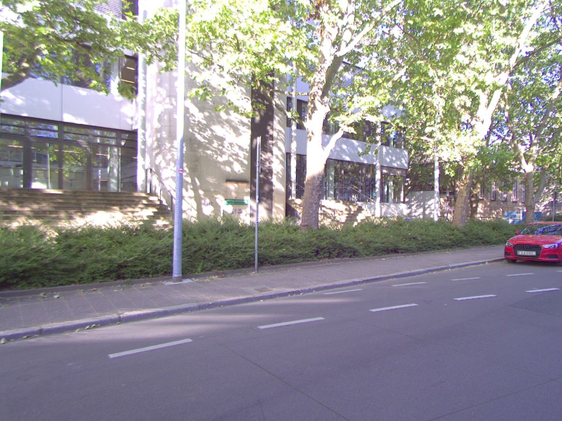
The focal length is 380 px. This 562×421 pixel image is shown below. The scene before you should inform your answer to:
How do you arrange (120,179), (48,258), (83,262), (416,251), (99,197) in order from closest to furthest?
(48,258) < (83,262) < (416,251) < (99,197) < (120,179)

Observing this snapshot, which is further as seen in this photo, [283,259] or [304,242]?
[304,242]

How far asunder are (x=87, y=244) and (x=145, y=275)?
131cm

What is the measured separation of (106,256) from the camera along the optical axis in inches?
301

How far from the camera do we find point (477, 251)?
14.2 meters

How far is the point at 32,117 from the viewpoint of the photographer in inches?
709

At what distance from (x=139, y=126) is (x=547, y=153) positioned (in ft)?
81.3

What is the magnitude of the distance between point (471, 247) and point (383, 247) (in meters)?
5.70

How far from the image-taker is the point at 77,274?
747 centimetres

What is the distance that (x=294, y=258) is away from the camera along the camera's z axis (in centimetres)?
1025

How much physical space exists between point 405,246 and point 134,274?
9019 mm

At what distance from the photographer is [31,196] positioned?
13768 millimetres

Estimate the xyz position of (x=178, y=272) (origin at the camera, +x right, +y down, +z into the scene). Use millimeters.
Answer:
(-2155, 1259, 8117)

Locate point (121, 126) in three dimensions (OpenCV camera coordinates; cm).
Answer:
(-810, -410, 1993)

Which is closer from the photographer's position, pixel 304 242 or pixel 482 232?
pixel 304 242

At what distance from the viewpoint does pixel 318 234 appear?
11.3m

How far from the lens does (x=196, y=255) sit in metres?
9.10

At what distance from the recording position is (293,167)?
2149 centimetres

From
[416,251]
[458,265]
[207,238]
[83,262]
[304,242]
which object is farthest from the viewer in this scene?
[416,251]

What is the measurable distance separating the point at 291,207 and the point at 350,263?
10.5 meters

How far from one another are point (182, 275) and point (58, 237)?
2678 mm

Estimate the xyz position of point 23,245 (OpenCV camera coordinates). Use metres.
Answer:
(-4.71, 0.62, 7.31)

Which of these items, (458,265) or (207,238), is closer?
(207,238)
